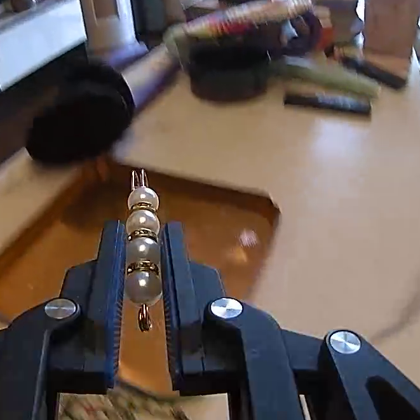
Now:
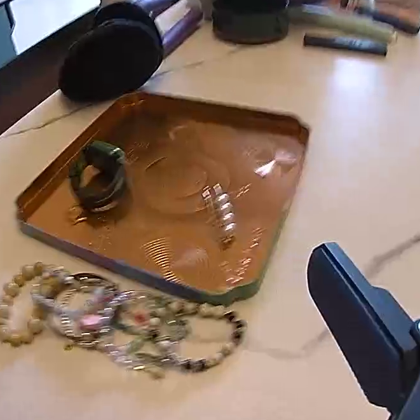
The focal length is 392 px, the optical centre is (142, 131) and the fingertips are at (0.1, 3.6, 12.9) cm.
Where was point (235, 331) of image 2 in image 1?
out of view
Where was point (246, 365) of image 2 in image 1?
out of view
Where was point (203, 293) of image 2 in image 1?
[150, 392]
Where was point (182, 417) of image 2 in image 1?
out of view
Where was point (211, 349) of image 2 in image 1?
out of view
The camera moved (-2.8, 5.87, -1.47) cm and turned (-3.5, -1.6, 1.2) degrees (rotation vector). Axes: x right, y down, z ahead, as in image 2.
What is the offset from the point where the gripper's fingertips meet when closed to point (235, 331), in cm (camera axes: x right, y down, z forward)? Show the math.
Same point in image 1: out of view, so can't triangulate
Depth ≈ 25.5 cm
Right of the camera ≈ 6.8 cm
Down from the camera ≈ 14.6 cm
Offset = (right, down, depth) − fingertips = (6.8, 14.6, 25.5) − (0.1, 3.6, 12.9) = (6.7, 11.0, 12.6) cm
Is that point where the fingertips would close? no
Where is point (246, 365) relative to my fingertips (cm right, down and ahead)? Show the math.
Same point in image 1: out of view, so can't triangulate
Depth ≈ 23.2 cm
Right of the camera ≈ 7.3 cm
Down from the camera ≈ 16.4 cm
Offset = (right, down, depth) − fingertips = (7.3, 16.4, 23.2) − (0.1, 3.6, 12.9) = (7.2, 12.8, 10.3) cm
Is that point where the fingertips would close? no
